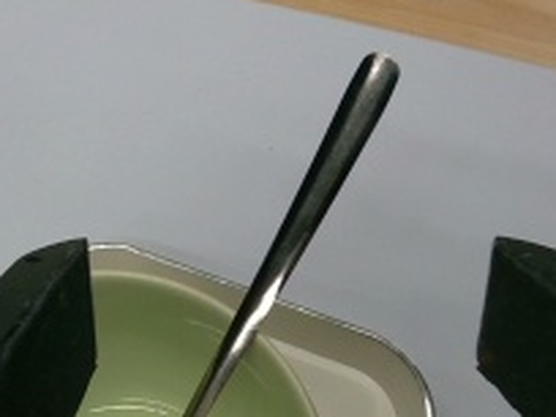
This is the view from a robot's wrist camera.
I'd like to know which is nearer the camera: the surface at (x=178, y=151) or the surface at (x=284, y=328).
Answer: the surface at (x=284, y=328)
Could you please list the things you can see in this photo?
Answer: There is a metal utensil handle, a green bowl, a pale tray-like dish, two dark gripper fingers, a light grey surface and a strip of wood.
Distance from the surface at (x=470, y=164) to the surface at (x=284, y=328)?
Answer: 11.6 centimetres
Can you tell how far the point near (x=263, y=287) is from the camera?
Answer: 14.3 centimetres
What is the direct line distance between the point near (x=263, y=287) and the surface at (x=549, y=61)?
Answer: 26.5 centimetres
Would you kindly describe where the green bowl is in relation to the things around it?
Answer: The green bowl is on the pale tray-like dish, with the metal utensil resting in it.
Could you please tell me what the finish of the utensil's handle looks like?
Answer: Smooth and shiny
